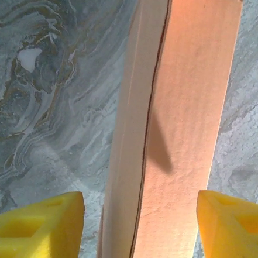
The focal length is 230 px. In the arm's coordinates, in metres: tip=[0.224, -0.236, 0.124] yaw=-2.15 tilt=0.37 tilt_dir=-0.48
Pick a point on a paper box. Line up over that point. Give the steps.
Paper box: pixel (186, 94)
Spot straight below the gripper: (139, 204)
Gap right in the picture ≈ 0.019 m
Gap up in the picture ≈ 0.044 m
Picture right, in the arm's axes = (cos(yaw), sin(yaw)) = (cos(-2.15), sin(-2.15)) = (-0.547, -0.837)
Picture up, in the arm's axes = (-sin(yaw), cos(yaw)) = (0.837, -0.547)
Move = gap right · picture right + gap up · picture up = 0.019 · (-0.547, -0.837) + 0.044 · (0.837, -0.547) = (0.026, -0.040) m
New position = tip + move = (0.224, -0.236) + (0.026, -0.040) = (0.250, -0.276) m
Distance to move = √(0.026² + (-0.040)²) = 0.048 m
Lined up to begin with (within 0.02 m)? 0.048 ≥ 0.02, so no
